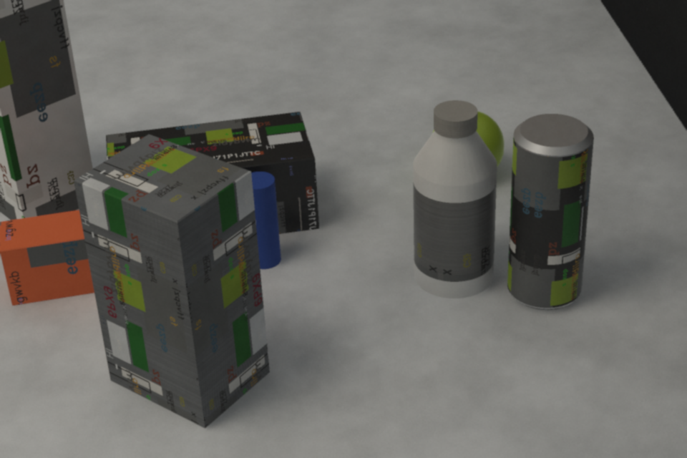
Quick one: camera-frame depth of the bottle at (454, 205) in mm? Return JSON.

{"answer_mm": 883}

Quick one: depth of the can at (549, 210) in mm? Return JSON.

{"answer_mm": 860}

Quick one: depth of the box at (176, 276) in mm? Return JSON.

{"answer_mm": 761}

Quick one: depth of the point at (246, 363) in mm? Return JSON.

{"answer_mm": 839}

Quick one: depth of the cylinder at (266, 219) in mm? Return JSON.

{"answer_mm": 942}

